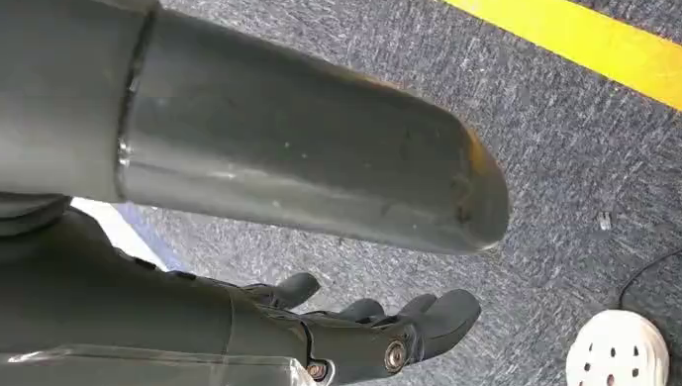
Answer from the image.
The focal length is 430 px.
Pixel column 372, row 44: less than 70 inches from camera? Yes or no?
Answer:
Yes.
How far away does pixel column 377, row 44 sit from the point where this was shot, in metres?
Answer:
0.694
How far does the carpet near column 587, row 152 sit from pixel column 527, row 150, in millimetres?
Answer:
78
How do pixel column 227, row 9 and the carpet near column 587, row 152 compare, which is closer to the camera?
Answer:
carpet near column 587, row 152
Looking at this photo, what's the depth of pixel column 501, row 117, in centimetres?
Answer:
60.2
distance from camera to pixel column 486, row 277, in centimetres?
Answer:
70.0
